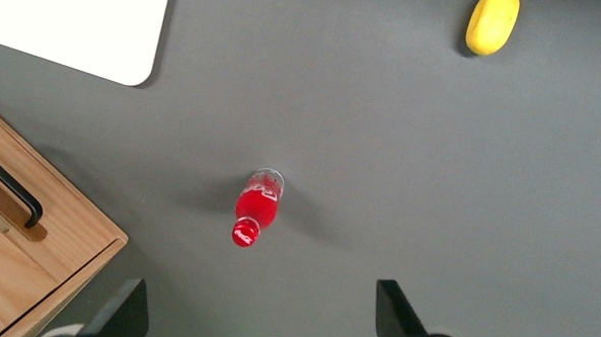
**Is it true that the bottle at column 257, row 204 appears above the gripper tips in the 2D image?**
Yes.

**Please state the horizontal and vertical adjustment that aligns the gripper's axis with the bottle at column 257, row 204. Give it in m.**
Go 0.020 m left and 0.049 m down.

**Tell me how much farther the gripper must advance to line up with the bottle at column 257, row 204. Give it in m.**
Around 0.315 m forward.

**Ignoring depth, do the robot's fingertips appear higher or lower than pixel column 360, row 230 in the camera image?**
In the camera image, the robot's fingertips appear lower than pixel column 360, row 230.

